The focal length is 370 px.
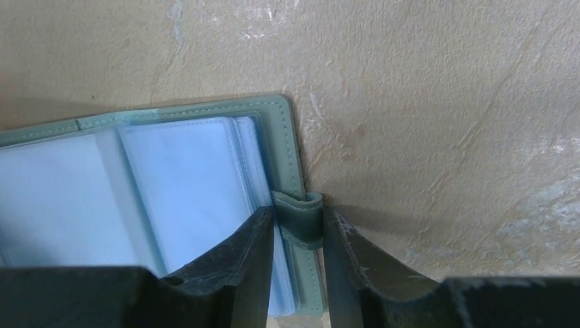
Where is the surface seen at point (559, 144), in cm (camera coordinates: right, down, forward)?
(8.6, -0.6, 11.5)

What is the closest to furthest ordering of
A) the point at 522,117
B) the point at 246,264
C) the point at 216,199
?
1. the point at 246,264
2. the point at 522,117
3. the point at 216,199

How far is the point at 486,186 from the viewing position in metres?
0.13

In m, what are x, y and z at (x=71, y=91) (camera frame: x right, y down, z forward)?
(-0.103, -0.034, 0.177)

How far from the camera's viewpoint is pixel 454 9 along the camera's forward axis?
0.11 metres

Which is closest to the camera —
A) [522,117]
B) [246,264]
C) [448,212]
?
[246,264]

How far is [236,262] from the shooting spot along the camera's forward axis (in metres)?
0.09

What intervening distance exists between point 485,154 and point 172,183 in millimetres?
125

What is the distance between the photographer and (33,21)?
16.9cm

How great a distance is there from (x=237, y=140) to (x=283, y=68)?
0.03 m

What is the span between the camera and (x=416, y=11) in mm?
115

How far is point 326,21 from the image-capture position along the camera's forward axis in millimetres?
125

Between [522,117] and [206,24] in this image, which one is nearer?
[522,117]

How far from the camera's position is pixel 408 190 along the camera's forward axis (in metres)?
0.14

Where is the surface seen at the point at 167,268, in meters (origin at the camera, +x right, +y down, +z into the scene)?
(-0.059, 0.051, 0.185)

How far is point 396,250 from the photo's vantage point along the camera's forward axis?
150 millimetres

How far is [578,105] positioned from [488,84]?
27 mm

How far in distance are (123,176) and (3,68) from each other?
3.40 inches

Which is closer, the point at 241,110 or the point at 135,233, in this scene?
the point at 241,110

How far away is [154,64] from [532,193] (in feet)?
0.50

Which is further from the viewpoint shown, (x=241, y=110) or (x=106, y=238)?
(x=106, y=238)

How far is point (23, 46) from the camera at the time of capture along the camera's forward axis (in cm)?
17.7
